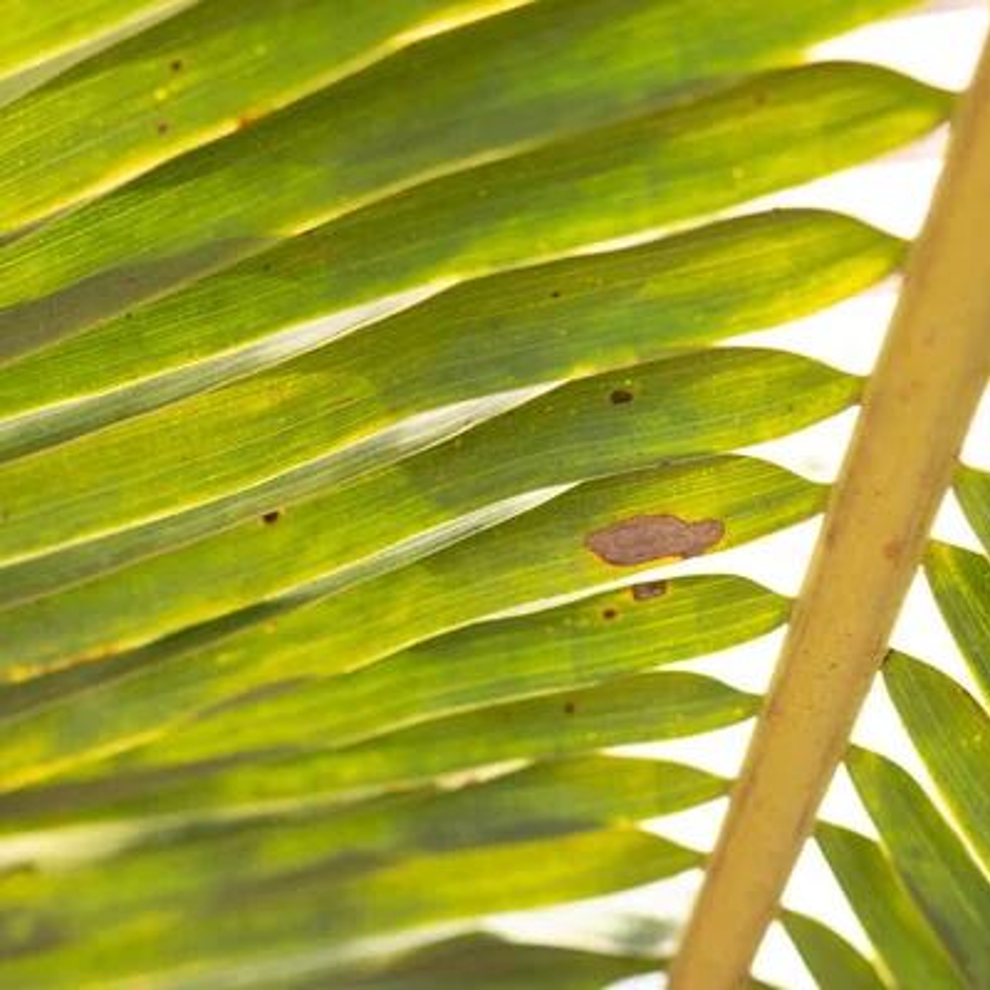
Width-wise, the brown spot on leaf at (652,538) comes in at 1.3 cm.
The longest visible dimension of the brown spot on leaf at (652,538) is 4.3 cm.
